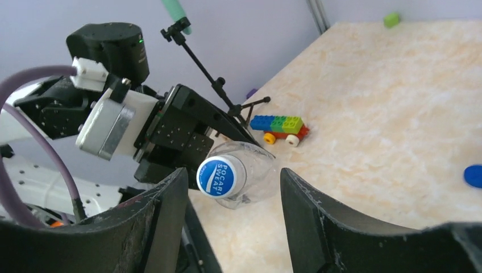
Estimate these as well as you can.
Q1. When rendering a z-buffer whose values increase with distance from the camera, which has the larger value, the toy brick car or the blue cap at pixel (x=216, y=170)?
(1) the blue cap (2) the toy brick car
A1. (2) the toy brick car

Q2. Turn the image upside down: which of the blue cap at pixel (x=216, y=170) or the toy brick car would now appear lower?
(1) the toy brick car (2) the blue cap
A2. (1) the toy brick car

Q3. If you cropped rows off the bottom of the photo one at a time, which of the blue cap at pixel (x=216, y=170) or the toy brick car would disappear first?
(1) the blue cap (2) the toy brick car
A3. (1) the blue cap

